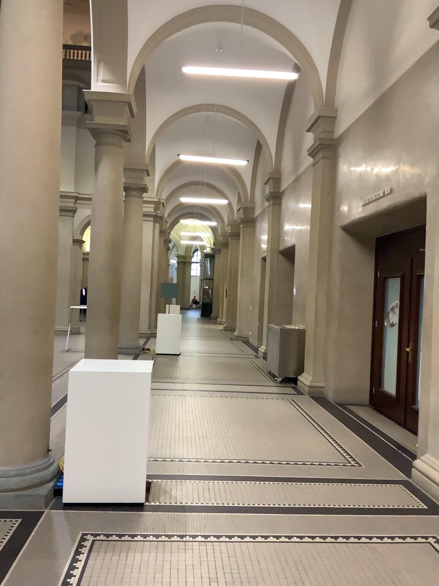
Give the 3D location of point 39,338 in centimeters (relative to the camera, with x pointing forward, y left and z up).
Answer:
(375, 138, -40)

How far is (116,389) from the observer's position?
12.0 feet

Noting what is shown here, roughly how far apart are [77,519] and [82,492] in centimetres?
24

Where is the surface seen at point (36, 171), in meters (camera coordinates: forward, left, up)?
(3.69, 1.38, 0.87)

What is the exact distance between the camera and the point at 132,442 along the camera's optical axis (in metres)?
3.62

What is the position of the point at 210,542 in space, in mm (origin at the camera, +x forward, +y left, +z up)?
(3160, 53, -1656)

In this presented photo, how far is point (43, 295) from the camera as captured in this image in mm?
3756

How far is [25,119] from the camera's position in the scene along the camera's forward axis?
12.0ft

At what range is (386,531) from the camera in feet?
11.1

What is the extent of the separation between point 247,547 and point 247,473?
119 cm

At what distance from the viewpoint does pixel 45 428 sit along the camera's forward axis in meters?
3.84

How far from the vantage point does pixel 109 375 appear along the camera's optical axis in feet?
12.1

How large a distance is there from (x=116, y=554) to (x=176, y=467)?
4.71 ft

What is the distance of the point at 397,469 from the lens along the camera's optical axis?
4648 mm

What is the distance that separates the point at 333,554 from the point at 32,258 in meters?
2.92

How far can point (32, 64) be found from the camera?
12.0 ft
